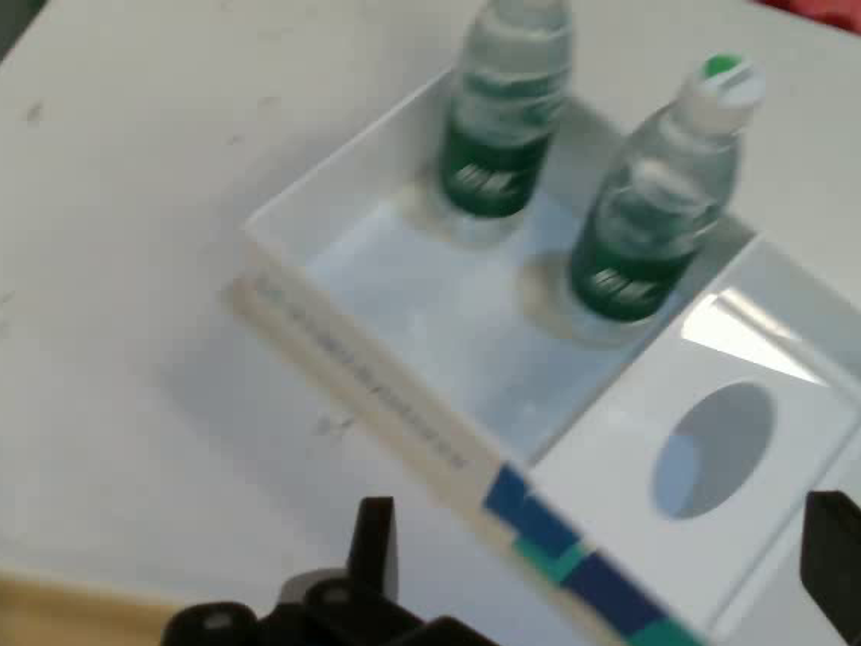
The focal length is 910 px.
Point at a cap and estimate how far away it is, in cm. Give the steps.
Pixel: (721, 97)
Endpoints: (703, 131), (740, 58)
Size in pixels = √((740 − 703)² + (131 − 58)²) = 82 px
True size ≈ 3.5 cm
Distance from the camera = focal length × true size / size in pixels = 910 × 3.5 / 82 = 38.8 cm
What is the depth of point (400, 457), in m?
0.489
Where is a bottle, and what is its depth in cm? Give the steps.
Pixel: (666, 189)
Endpoints: (620, 156), (720, 215)
Size in pixels = √((720 − 620)² + (215 − 156)²) = 116 px
True size ≈ 5.4 cm
Distance from the camera = focal length × true size / size in pixels = 910 × 5.4 / 116 = 42.4 cm
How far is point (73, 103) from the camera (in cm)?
58.0
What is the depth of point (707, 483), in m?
0.503
